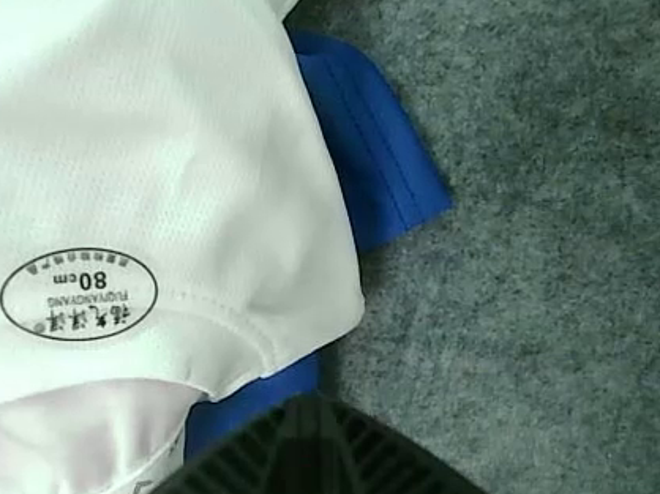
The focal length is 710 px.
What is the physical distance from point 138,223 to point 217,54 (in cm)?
4.2

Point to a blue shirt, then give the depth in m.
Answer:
(370, 149), 0.224 m

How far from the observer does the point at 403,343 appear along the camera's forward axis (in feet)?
0.785

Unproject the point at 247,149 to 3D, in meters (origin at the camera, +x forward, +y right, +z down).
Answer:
(0.172, -0.020, -0.023)

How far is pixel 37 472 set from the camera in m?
0.173

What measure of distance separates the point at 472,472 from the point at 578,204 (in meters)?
0.098

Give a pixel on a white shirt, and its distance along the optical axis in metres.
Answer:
[93, 149], 0.157 metres

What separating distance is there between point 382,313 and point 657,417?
10.0cm

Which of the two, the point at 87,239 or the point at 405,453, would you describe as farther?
the point at 87,239

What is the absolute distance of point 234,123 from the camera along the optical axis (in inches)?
6.68

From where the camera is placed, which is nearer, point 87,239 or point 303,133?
point 87,239

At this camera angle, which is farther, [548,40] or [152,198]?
[548,40]

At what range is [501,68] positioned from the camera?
0.227m

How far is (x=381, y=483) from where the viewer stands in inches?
4.07

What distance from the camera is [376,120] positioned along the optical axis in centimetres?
22.3

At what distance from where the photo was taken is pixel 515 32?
227 mm

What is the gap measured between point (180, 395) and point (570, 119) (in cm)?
14.7

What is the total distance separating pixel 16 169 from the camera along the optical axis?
0.152m

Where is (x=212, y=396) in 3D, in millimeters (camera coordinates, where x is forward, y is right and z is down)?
(183, -30, 39)
